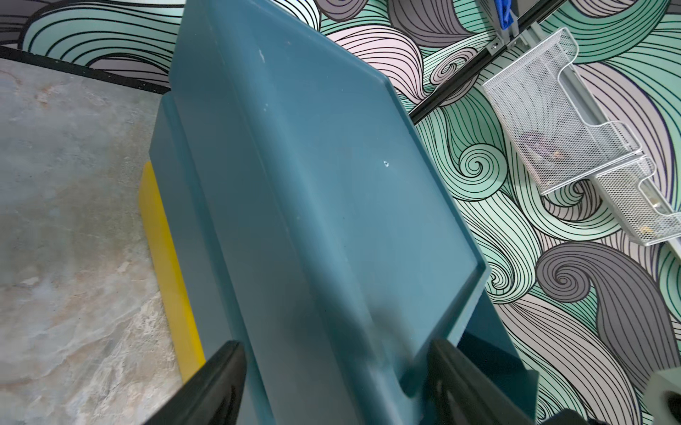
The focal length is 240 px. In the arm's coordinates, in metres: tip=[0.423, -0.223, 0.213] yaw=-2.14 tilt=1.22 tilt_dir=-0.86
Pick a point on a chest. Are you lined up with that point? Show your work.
Chest: at (313, 165)
Spot straight below the gripper: (337, 348)
Gap right in the image ≈ -0.027 m
Gap up in the image ≈ 0.070 m
Image right, in the arm's axes = (cos(yaw), sin(yaw)) = (cos(-2.14), sin(-2.14)) = (-0.539, -0.842)
Image up, in the arm's axes = (-sin(yaw), cos(yaw)) = (0.842, -0.539)
Move = gap right × image right + gap up × image up = -0.027 × (-0.539, -0.842) + 0.070 × (0.842, -0.539) = (0.073, -0.015) m
New position = tip + move = (0.423, -0.223) + (0.073, -0.015) = (0.496, -0.238) m
Length of the move = √(0.073² + (-0.015)²) = 0.075 m
Lined up (within 0.02 m)? 0.075 ≥ 0.02, so no
